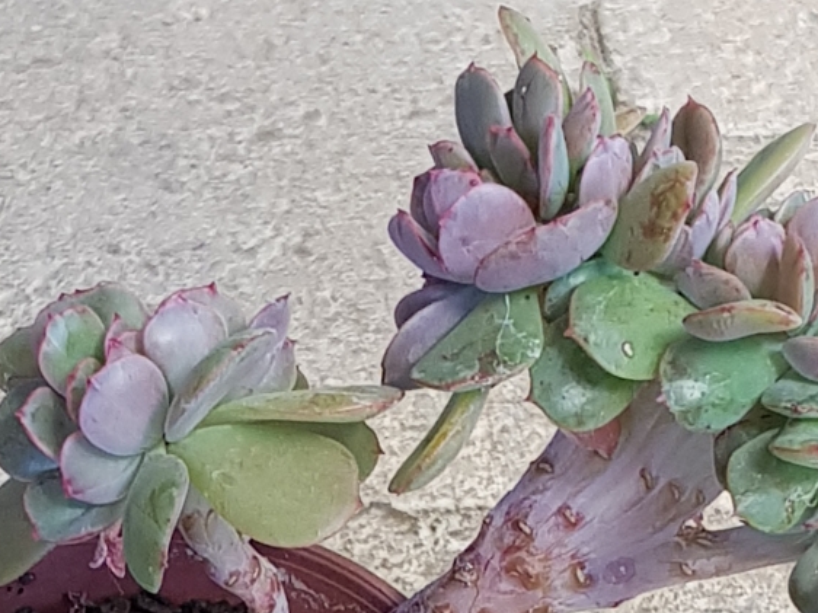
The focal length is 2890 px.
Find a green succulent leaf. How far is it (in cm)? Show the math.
Position in the image: (309, 405)
Edge pixels: (207, 414), (402, 395)
Size in the image = sqrt((402 - 207)**2 + (414 - 395)**2) = 196 px
True size ~ 3.1 cm
Distance = focal length * true size / size in the image = 2890 * 3.1 / 196 = 45.7 cm
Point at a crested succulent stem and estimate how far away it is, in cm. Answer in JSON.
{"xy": [564, 549], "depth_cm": 51.1}
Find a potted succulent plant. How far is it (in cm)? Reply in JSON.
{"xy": [281, 459], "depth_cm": 46.6}
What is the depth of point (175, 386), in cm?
46.2
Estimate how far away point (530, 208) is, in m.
0.458
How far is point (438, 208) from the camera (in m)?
0.452
